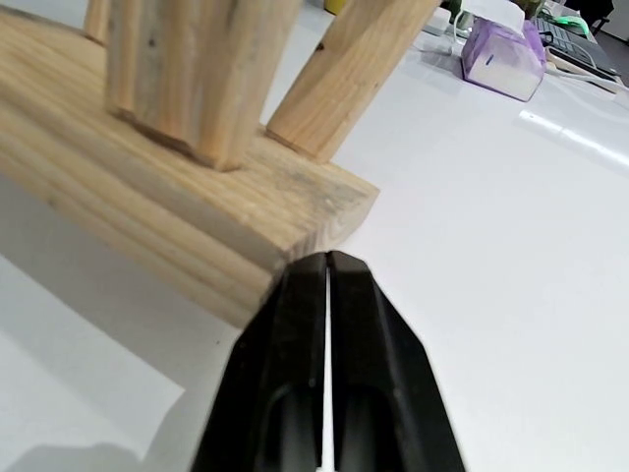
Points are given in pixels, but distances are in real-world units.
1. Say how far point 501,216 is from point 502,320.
9.3 cm
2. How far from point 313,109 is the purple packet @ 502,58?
37.9 cm
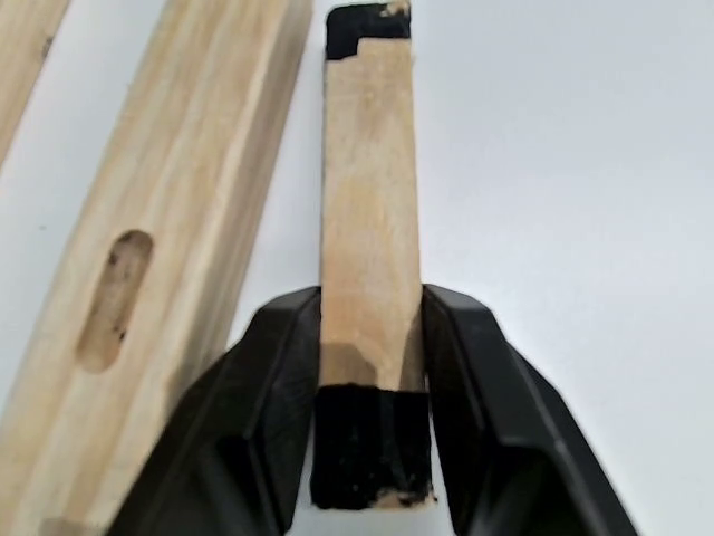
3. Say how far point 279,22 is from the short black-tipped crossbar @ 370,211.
5.8 cm
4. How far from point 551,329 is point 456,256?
3.2 cm
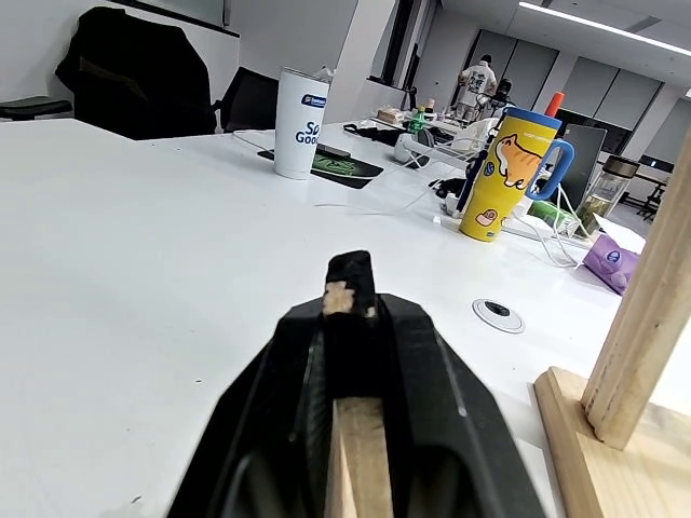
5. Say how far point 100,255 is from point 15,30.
150.2 cm
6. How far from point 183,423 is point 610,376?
25.2 cm
